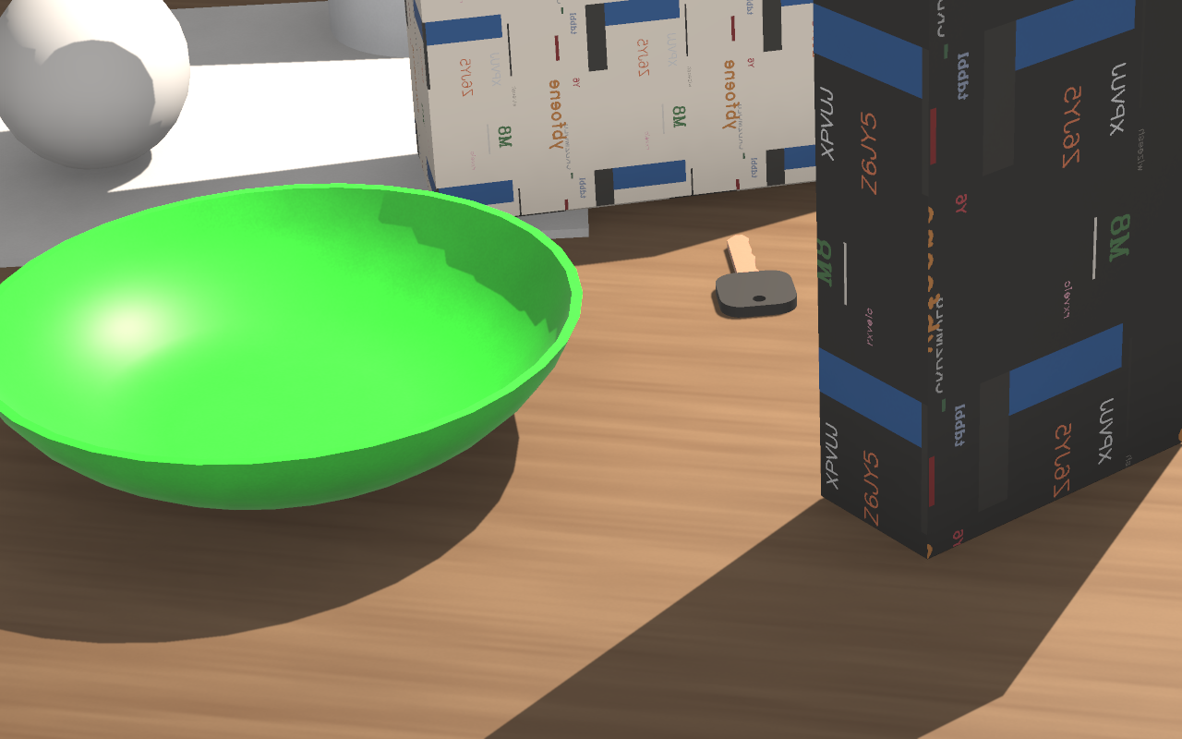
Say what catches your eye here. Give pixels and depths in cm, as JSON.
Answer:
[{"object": "bowl", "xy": [282, 342], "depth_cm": 86.2}, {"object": "key", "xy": [753, 285], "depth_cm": 88.1}]

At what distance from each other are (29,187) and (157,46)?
6.7 cm

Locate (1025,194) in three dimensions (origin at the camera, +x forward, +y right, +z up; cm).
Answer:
(71.8, 10.6, 4.3)

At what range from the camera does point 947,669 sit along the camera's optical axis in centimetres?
70.2

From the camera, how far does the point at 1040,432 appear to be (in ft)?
2.473

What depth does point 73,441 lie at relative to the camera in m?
0.746

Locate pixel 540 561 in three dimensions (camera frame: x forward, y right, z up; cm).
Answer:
(75.5, -1.3, -4.9)

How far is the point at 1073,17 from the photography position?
705 millimetres

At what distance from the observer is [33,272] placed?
83.8 centimetres

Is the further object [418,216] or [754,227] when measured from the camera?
[754,227]

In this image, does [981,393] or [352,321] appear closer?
[981,393]

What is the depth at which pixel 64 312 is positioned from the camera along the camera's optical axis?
0.842m

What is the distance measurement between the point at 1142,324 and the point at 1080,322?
0.079ft

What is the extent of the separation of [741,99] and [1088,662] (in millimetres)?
284

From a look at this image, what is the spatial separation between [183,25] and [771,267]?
305 millimetres

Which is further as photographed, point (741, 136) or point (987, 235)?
point (741, 136)

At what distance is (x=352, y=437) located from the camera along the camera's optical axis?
31.89 inches

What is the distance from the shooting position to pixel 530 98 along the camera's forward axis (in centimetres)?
91.5
